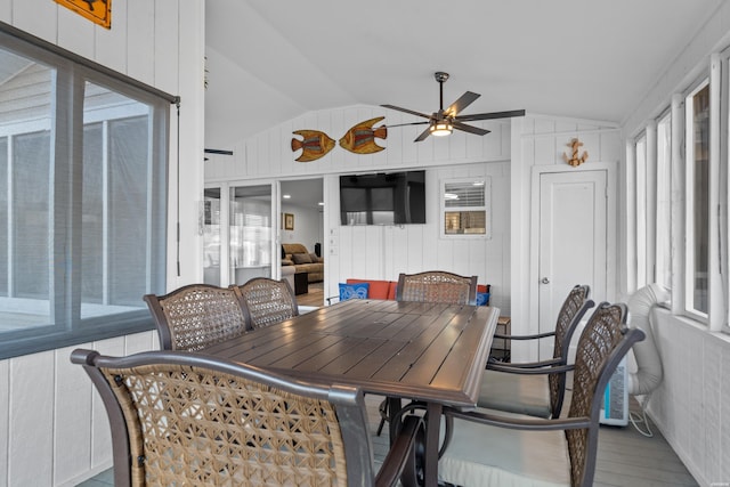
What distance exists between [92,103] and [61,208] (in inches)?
24.0

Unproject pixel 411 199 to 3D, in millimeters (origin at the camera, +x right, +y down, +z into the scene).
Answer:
(594, -572, 5285)

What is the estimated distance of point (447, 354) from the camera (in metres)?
1.66

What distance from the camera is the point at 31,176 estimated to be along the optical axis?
77.5 inches

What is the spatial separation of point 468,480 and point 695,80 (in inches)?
102

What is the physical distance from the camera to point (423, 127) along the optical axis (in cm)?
509

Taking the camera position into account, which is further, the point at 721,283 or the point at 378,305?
the point at 378,305

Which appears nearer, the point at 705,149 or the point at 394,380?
the point at 394,380

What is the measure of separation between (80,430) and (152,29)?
92.3 inches

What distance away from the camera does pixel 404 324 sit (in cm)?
229

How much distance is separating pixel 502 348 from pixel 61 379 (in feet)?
13.8

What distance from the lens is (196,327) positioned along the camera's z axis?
6.30ft

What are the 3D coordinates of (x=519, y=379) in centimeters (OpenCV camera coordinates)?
(89, 78, 236)

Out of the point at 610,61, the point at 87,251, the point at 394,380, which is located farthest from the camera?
the point at 610,61

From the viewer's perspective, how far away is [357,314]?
8.63ft

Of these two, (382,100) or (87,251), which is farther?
(382,100)

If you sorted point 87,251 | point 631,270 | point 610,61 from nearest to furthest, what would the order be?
point 87,251 → point 610,61 → point 631,270

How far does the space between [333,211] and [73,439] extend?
4.06 metres

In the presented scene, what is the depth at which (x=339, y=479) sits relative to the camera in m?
0.81

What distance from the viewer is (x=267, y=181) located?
6.18 m

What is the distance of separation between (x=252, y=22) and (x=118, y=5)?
134 cm

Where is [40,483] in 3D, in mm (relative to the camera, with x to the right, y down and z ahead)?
(-1559, 1151, 1976)

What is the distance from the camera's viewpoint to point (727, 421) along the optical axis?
1.92 metres
